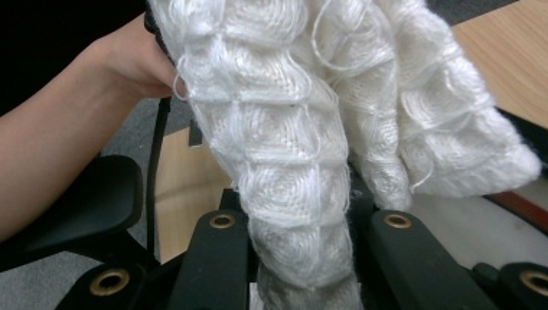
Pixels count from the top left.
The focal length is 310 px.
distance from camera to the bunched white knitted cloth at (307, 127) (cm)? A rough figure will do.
7cm.

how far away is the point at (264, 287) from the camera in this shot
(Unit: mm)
The depth is 76mm.

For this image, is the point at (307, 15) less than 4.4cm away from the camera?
no

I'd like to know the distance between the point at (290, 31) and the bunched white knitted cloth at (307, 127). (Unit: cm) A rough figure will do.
Best guess: 2cm.

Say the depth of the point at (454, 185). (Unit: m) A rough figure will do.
Estimated at 0.09m.

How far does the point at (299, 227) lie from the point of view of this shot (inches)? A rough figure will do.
Roughly 3in from the viewpoint.

